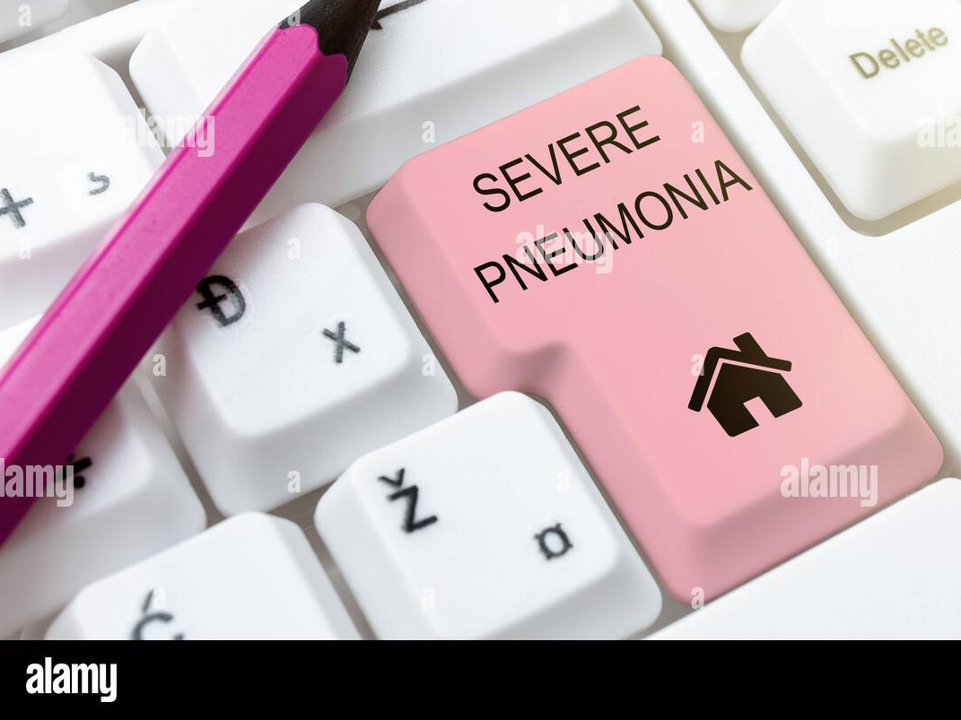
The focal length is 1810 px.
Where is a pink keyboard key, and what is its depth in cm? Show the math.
Pixel: (658, 324)
Opposite edges: (467, 137), (854, 520)
Apparent span = sqrt((854 - 467)^2 + (520 - 137)^2) = 544 px
Real span: about 4.1 cm
Depth = focal length * real span / apparent span = 1810 * 4.1 / 544 = 13.6 cm
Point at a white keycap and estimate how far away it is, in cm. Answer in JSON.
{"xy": [424, 39], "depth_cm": 14.4}
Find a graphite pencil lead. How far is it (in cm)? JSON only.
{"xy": [350, 5], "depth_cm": 13.8}
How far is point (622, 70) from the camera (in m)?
0.14
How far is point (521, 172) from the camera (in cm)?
13.9
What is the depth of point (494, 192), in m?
0.14
